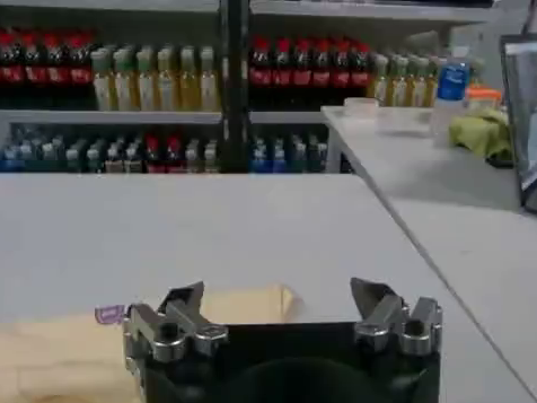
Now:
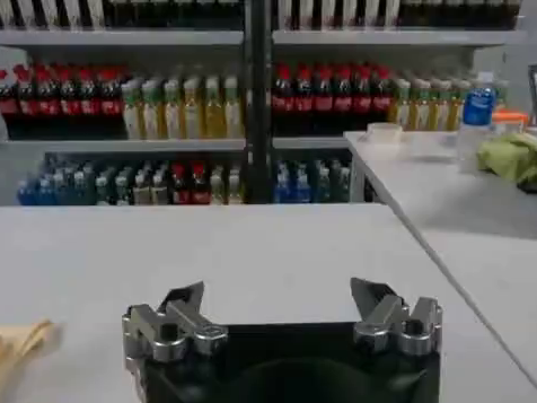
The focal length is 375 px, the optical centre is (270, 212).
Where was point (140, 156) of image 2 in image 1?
[112, 128]
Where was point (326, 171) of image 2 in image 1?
[303, 146]
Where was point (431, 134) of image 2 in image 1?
[406, 110]
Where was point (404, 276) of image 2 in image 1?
[374, 243]
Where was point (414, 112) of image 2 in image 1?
[391, 88]
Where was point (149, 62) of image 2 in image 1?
[121, 29]
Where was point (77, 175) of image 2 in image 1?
[45, 147]
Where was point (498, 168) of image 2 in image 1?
[469, 143]
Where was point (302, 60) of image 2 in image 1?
[281, 32]
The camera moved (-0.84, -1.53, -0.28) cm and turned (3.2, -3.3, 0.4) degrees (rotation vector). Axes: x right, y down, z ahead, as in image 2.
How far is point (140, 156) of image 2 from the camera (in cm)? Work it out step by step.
Same point in image 1: (112, 128)
Lens distortion: small
Corrected for the turn = (112, 128) rotated by (-3.2, 3.3, -0.4) degrees = (138, 152)
Parallax in y = 152 - 156 = -4 px, too small to triangulate
Depth ≈ 160.1 cm
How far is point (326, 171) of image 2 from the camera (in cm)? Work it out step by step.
Same point in image 1: (303, 146)
Lens distortion: small
Corrected for the turn = (303, 146) rotated by (-3.2, 3.3, -0.4) degrees = (324, 167)
Parallax in y = 167 - 171 = -4 px, too small to triangulate
Depth ≈ 143.5 cm
